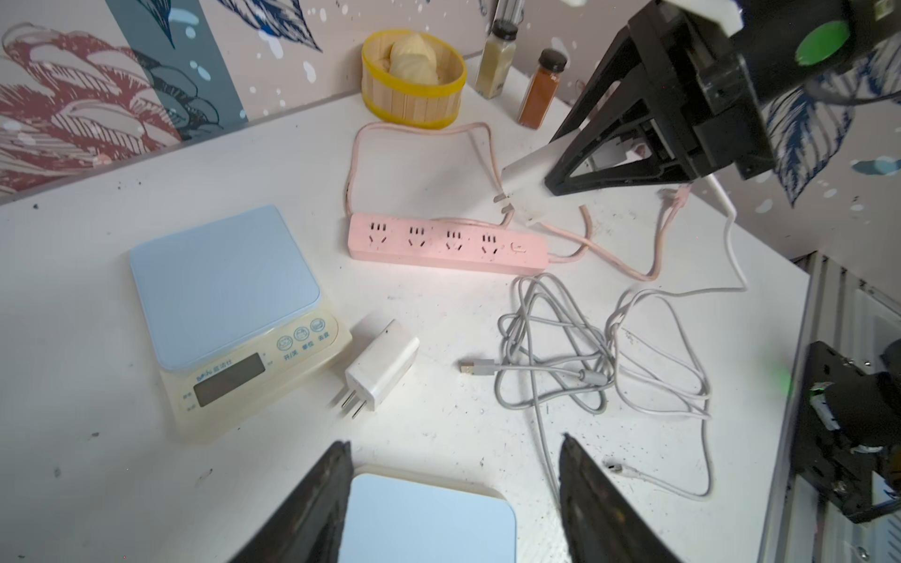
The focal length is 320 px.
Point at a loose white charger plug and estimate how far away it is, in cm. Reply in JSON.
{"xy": [383, 365], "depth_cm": 24.8}
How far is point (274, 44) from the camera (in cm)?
44.4
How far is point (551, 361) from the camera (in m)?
0.332
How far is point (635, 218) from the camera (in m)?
0.497
